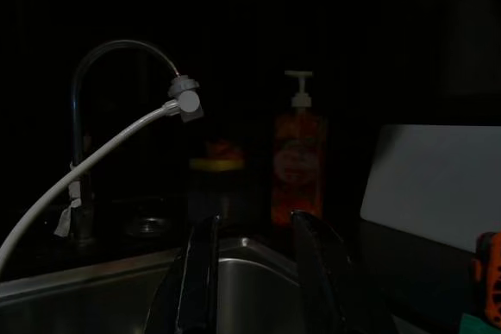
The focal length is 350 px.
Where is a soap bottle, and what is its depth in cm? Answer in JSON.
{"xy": [301, 129], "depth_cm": 60.0}
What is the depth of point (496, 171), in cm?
53.2
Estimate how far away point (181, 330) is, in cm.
6.4
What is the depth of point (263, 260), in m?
0.57
